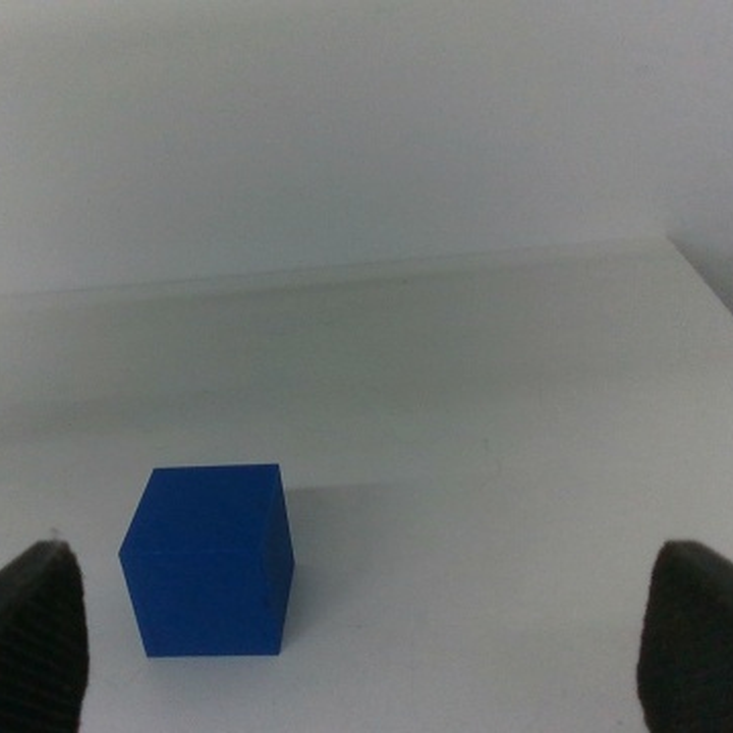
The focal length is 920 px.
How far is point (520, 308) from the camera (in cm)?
55.9
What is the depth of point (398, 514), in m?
0.397
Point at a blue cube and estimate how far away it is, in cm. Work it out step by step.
Location: (208, 560)
Edge pixels: (203, 468), (210, 657)
Apparent span = sqrt((210 - 203)^2 + (657 - 468)^2) = 189 px
Actual span ≈ 6.8 cm
Depth = focal length * actual span / apparent span = 920 * 6.8 / 189 = 33.1 cm
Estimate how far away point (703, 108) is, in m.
0.583
